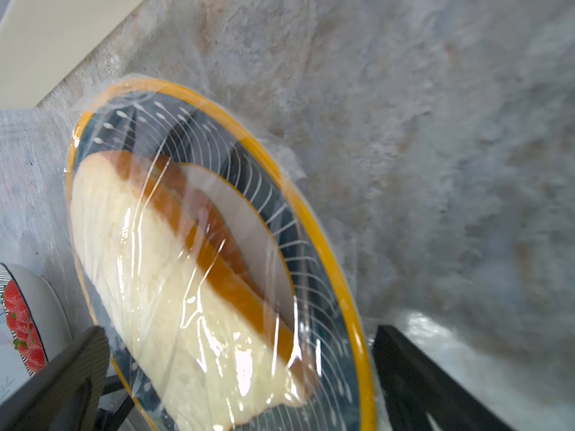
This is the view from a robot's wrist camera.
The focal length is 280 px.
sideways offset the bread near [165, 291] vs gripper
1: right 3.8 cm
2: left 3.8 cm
2
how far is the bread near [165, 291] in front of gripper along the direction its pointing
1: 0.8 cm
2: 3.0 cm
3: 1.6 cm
2
